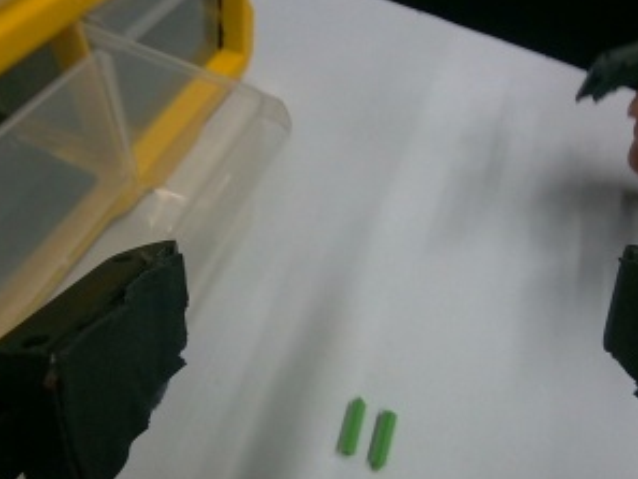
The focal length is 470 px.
> whether pixel x=366, y=458 is farther from the viewer than pixel x=1, y=106
yes
> whether pixel x=54, y=385 is farther from the viewer than pixel x=306, y=28
no
> whether pixel x=364, y=316 is farther from the viewer than pixel x=331, y=422
yes
> What's the camera's distance to pixel x=224, y=355? Tell me briefly.
Somewhere near 22.5 cm.
